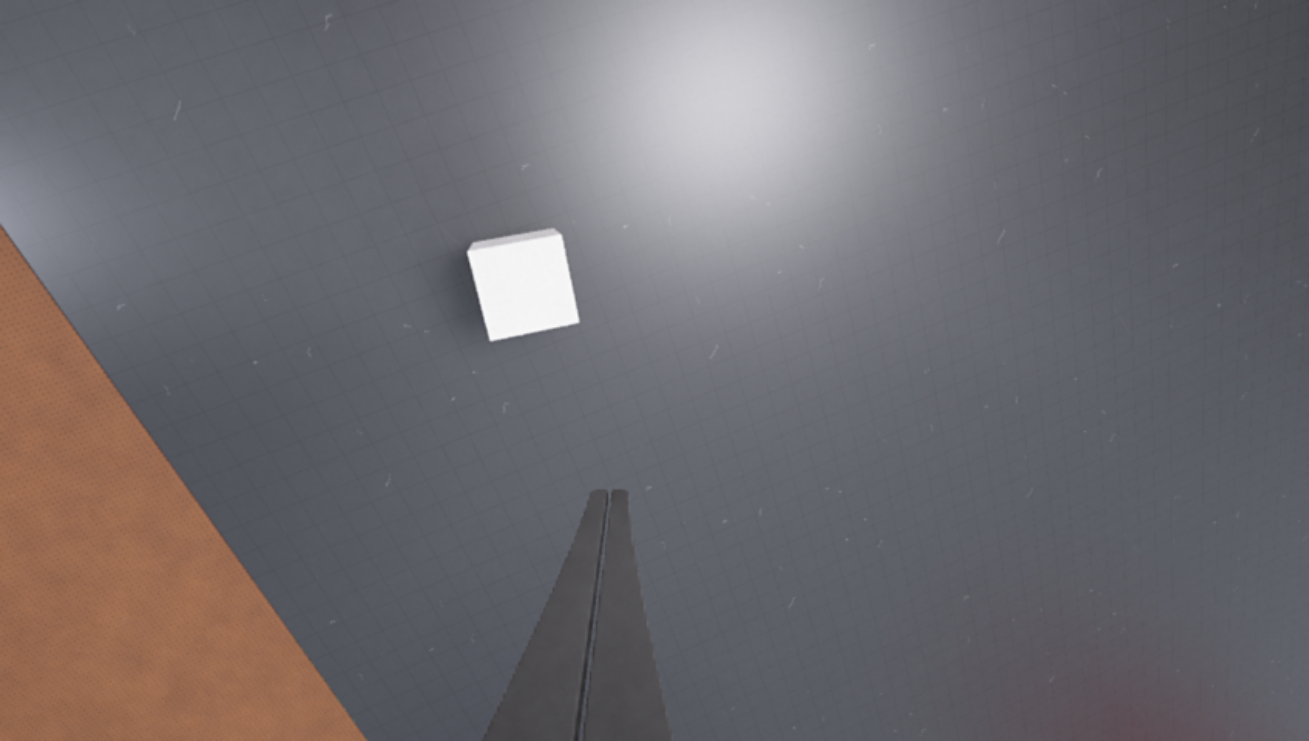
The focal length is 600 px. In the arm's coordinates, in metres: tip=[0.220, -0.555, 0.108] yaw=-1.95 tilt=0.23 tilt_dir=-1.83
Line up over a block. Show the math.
Block: at (524, 283)
Spot straight below the gripper: (552, 322)
Offset right in the picture: about -0.015 m
Offset up in the picture: about 0.030 m
Picture right, in the arm's axes = (cos(yaw), sin(yaw)) = (cos(-1.95), sin(-1.95)) = (-0.370, -0.929)
Picture up, in the arm's axes = (-sin(yaw), cos(yaw)) = (0.929, -0.370)
Move = offset right * picture right + offset up * picture up = -0.015 * (-0.370, -0.929) + 0.030 * (0.929, -0.370) = (0.033, 0.003) m
Goal = tip + move = (0.220, -0.555) + (0.033, 0.003) = (0.253, -0.552) m
Distance to move = sqrt(0.033^2 + 0.003^2) = 0.033 m
Lined up already (within 0.02 m)? 0.033 >= 0.02, so no
